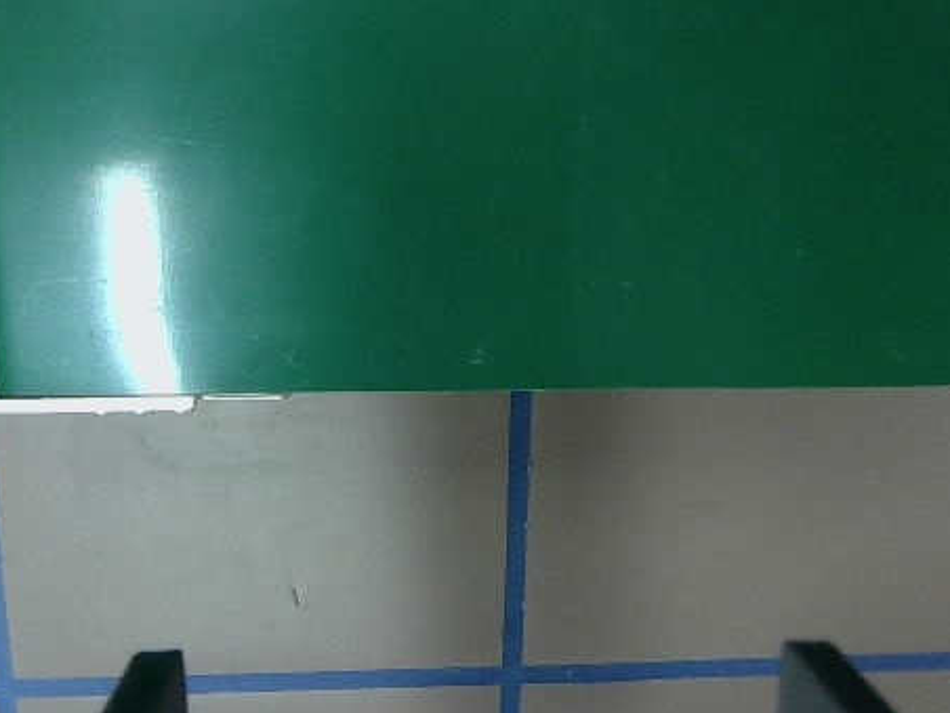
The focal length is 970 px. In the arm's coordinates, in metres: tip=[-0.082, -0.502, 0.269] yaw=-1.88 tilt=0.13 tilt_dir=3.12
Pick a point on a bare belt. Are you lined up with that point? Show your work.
Bare belt: pixel (520, 169)
Going straight down, the gripper lands at: (412, 352)
Offset right in the picture ≈ 0.039 m
Offset up in the picture ≈ 0.066 m
Picture right, in the arm's axes = (cos(yaw), sin(yaw)) = (cos(-1.88), sin(-1.88)) = (-0.304, -0.953)
Picture up, in the arm's axes = (-sin(yaw), cos(yaw)) = (0.953, -0.304)
Move = offset right · picture right + offset up · picture up = 0.039 · (-0.304, -0.953) + 0.066 · (0.953, -0.304) = (0.051, -0.057) m
Target = tip + move = (-0.082, -0.502) + (0.051, -0.057) = (-0.031, -0.559) m
Distance to move = √(0.051² + (-0.057)²) = 0.076 m
Lined up (within 0.02 m)? 0.076 ≥ 0.02, so no
